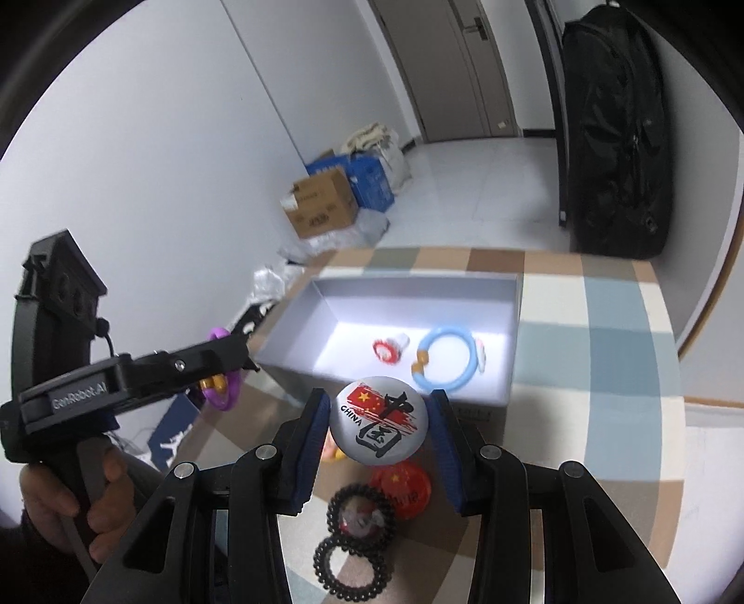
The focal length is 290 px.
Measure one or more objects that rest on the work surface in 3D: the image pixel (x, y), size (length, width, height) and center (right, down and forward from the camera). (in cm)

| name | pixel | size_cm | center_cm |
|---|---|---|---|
| black beaded bracelet | [381, 541] | [4.7, 4.1, 2.0] | [-0.7, 13.2, 14.0] |

